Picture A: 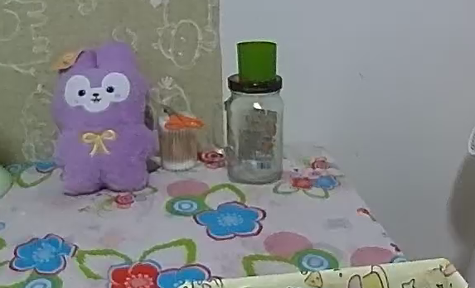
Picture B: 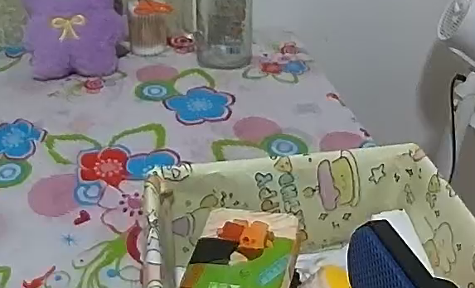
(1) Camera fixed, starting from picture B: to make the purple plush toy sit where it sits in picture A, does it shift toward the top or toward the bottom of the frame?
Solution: toward the bottom
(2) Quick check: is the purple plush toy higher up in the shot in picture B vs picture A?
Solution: yes
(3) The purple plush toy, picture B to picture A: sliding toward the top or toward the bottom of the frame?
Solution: toward the bottom
